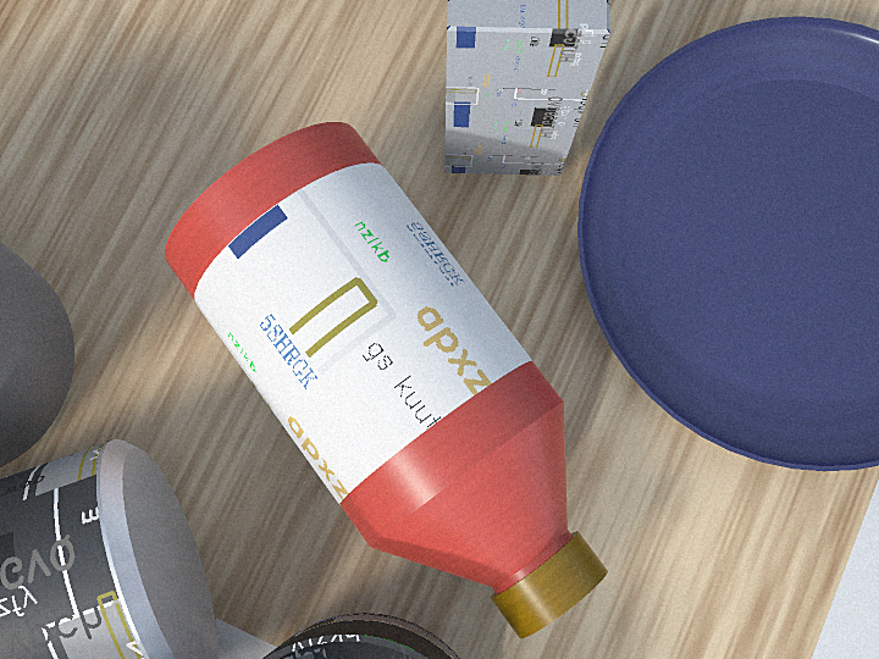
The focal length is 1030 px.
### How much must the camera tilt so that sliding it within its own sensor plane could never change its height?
About 10 deg.

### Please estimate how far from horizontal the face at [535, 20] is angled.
About 0 deg.

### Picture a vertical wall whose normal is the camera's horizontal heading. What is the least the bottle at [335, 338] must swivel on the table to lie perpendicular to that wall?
About 37 deg.

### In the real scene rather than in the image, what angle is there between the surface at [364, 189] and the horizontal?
About 41 deg.

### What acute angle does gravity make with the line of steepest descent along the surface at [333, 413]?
About 55 deg.

